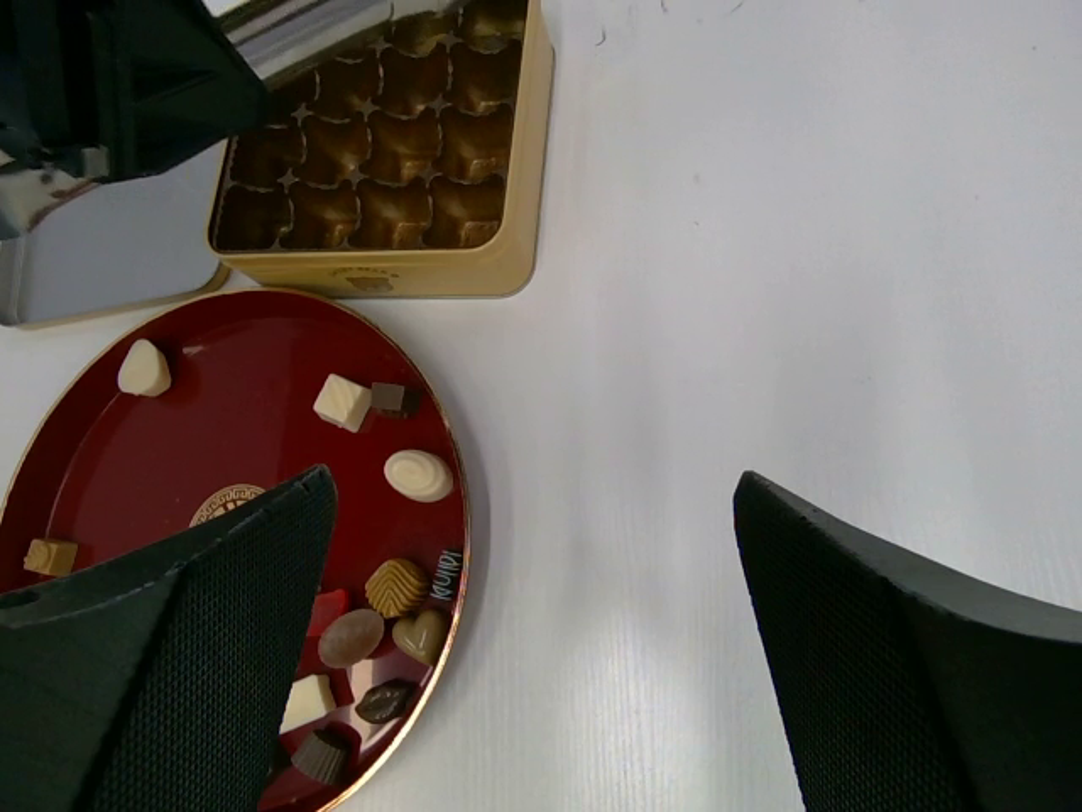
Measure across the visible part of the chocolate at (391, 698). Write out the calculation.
Physical size ~ 3.1 cm
Opposite edges: (359, 715), (415, 687)
Size in the image = sqrt((415 - 359)**2 + (715 - 687)**2) = 63 px
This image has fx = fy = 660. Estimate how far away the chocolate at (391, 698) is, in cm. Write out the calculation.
Depth = focal length * physical size / size in the image = 660 * 3.1 / 63 = 32.5 cm
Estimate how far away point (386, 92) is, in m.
0.40
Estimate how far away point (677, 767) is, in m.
0.31
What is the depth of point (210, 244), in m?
0.37
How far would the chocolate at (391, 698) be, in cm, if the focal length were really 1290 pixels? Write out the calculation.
Depth = focal length * physical size / size in the image = 1290 * 3.1 / 63 = 63.5 cm
